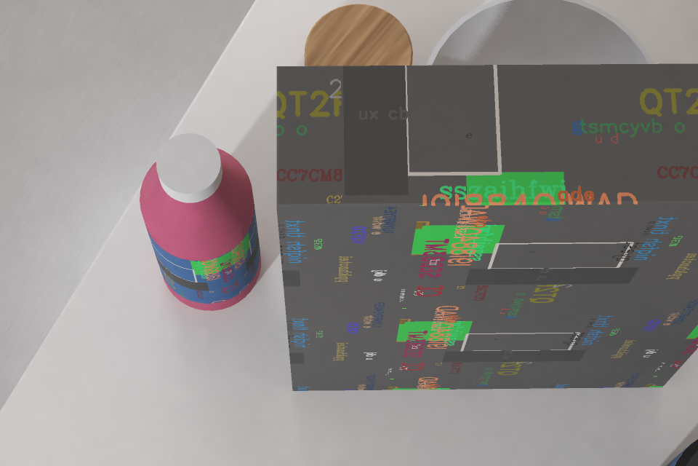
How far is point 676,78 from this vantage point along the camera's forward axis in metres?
0.601

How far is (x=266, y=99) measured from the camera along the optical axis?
0.928 metres

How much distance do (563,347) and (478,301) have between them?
98mm

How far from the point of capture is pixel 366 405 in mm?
874

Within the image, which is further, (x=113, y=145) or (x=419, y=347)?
(x=113, y=145)

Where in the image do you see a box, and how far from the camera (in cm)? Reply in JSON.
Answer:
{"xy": [488, 225], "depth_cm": 60.8}

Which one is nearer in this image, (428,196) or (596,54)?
(428,196)

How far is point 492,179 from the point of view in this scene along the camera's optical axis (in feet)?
1.929

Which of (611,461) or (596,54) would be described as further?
(596,54)

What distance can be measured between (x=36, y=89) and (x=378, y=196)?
1.334 metres

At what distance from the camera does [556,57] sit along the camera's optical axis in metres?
0.931

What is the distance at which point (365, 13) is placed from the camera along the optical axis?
2.949 feet

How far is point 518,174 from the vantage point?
0.589 m

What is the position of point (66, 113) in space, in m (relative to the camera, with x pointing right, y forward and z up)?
(-0.324, 1.849, 0.137)

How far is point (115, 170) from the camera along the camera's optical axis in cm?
182.8

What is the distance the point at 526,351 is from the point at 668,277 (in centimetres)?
13.5

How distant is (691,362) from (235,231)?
271mm

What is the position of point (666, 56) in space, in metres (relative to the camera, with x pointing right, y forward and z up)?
(0.185, 0.941, 0.103)
